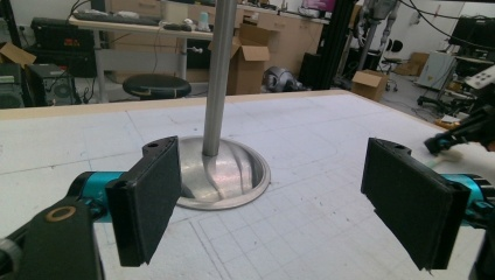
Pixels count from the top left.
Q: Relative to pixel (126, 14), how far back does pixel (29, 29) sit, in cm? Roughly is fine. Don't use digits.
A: seventy-three centimetres
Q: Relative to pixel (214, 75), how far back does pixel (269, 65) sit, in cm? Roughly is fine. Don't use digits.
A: two hundred sixty-three centimetres
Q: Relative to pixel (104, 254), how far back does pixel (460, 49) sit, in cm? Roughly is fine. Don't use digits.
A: two hundred ninety centimetres
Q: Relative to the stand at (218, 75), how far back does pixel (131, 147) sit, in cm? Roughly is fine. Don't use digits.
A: seven centimetres
